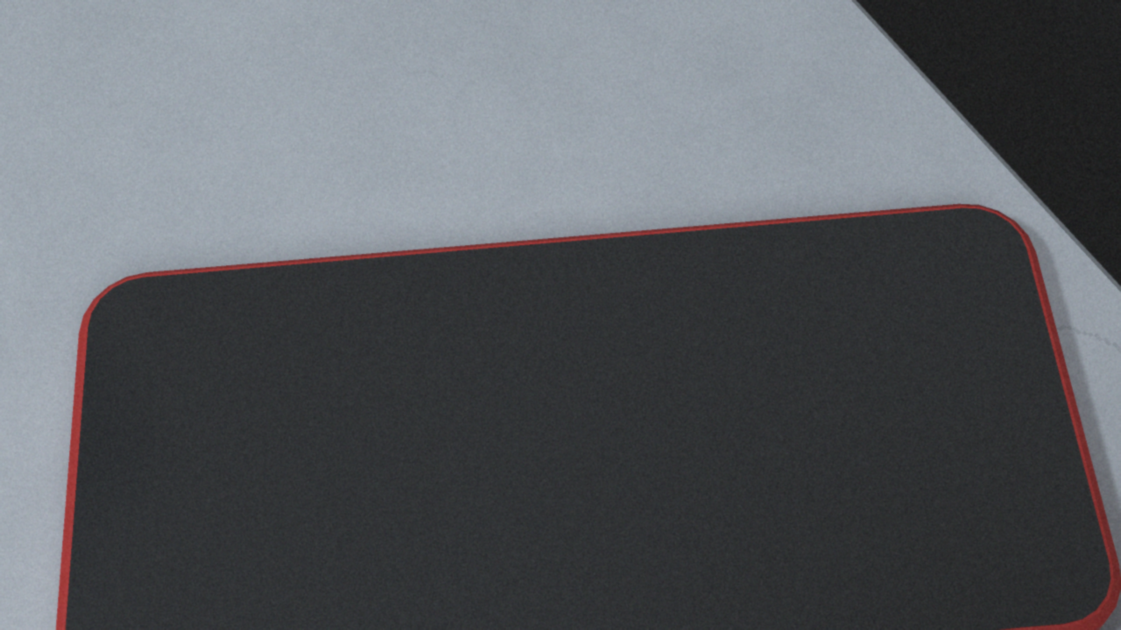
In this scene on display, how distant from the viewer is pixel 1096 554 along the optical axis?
24.3 cm

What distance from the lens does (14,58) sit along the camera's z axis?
0.308 metres

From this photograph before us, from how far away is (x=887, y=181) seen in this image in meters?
0.287

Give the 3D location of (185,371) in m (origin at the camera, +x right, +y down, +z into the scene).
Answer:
(-0.061, 0.009, 0.264)

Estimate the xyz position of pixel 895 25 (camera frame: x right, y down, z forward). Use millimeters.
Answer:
(209, -181, 1015)

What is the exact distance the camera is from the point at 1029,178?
96.3 centimetres

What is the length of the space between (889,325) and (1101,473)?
41mm

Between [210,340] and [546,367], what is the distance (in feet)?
0.182

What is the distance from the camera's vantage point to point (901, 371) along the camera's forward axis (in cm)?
25.9

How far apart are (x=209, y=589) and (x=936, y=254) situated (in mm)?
129

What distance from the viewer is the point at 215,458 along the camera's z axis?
25.6 cm

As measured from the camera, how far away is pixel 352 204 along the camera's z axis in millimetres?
289

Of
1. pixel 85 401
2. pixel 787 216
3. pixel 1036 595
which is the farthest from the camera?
pixel 787 216

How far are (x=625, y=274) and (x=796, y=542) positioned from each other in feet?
0.177

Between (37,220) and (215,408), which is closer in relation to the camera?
(215,408)

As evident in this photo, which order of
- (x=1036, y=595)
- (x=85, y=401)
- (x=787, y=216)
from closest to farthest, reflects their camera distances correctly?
(x=1036, y=595) < (x=85, y=401) < (x=787, y=216)

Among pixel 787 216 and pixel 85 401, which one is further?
pixel 787 216

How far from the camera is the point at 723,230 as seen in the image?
27.4 cm

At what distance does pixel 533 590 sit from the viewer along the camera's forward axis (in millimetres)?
243

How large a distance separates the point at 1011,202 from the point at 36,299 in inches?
6.71

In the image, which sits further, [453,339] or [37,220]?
[37,220]

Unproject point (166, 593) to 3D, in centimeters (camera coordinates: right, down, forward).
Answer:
(-5.9, 4.2, 24.5)

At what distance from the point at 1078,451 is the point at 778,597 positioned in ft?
0.174
